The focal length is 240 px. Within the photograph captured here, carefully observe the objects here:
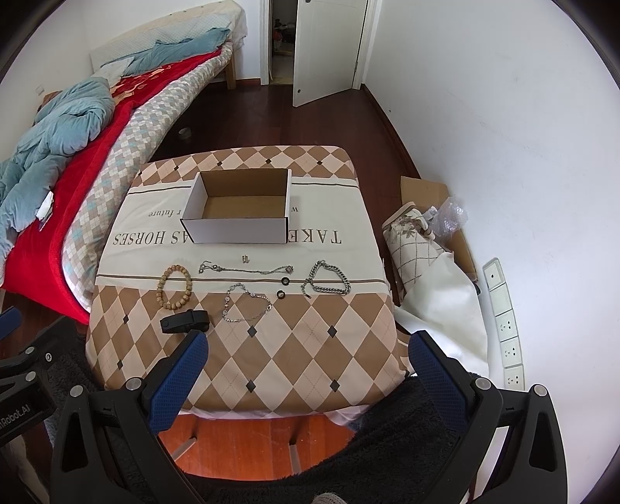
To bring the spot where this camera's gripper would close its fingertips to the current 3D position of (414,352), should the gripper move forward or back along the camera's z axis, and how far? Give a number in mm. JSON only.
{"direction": "back", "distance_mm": 31}

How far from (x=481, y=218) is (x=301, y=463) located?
1.028m

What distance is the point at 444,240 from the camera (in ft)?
2.744

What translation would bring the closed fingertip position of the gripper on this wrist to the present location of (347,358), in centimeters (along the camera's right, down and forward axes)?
(5.7, 10.5, 20.4)

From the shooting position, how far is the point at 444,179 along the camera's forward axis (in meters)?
0.888

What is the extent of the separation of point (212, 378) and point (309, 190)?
1.303 feet

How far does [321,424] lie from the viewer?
0.637 metres

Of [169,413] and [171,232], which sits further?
[171,232]

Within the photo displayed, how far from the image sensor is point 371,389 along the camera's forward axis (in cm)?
31.3

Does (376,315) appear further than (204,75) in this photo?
No

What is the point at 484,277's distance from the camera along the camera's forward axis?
2.193 ft

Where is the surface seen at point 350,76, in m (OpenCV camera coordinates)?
(0.380, -1.692, 1.657)

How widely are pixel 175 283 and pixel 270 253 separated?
0.176 m

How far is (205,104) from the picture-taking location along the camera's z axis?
1.536m

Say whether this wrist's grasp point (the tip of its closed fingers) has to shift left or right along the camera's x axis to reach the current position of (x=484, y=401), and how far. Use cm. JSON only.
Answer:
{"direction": "right", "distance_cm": 5.6}

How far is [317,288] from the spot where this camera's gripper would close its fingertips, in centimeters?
25.3

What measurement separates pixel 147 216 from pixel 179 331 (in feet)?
0.941

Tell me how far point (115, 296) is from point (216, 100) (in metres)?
1.955

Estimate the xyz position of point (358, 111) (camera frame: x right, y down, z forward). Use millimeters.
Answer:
(393, -1185, 1562)

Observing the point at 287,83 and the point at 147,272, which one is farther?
the point at 287,83

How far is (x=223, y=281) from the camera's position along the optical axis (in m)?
0.377

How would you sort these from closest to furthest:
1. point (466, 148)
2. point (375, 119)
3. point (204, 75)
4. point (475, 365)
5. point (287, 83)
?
1. point (475, 365)
2. point (466, 148)
3. point (204, 75)
4. point (375, 119)
5. point (287, 83)

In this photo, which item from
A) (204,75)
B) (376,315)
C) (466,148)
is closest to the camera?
(376,315)

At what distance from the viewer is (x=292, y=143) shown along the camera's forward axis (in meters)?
1.275

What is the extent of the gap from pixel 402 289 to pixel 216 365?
2.037 ft

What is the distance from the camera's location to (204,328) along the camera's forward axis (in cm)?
32.7

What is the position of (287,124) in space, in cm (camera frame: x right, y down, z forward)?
(-13.7, -91.5, 138.2)
